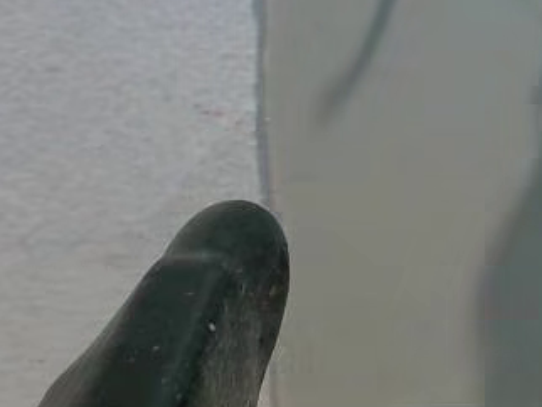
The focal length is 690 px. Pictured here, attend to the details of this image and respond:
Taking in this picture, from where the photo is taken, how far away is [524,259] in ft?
0.693

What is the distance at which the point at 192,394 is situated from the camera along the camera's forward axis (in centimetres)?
6.5

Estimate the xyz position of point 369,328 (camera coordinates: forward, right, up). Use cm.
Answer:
(22.5, 3.3, -4.1)

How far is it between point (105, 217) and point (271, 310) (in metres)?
0.140

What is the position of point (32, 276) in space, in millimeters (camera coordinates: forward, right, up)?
(235, -75, -23)

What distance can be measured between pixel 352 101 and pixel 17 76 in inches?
3.94

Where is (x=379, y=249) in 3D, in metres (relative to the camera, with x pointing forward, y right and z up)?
(0.216, 0.035, -0.015)

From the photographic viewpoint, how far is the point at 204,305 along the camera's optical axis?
7.4cm

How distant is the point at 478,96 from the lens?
0.198m

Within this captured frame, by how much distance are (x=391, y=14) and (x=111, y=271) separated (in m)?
0.120

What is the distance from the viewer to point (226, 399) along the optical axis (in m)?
0.076

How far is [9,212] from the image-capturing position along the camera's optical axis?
230 mm

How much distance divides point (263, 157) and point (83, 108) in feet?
0.183

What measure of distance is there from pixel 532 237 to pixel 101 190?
0.136 meters

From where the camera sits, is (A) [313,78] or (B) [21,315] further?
(B) [21,315]

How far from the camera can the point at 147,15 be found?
8.20 inches

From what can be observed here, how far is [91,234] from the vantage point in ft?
0.752

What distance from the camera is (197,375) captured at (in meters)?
0.066

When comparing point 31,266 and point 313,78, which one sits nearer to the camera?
point 313,78
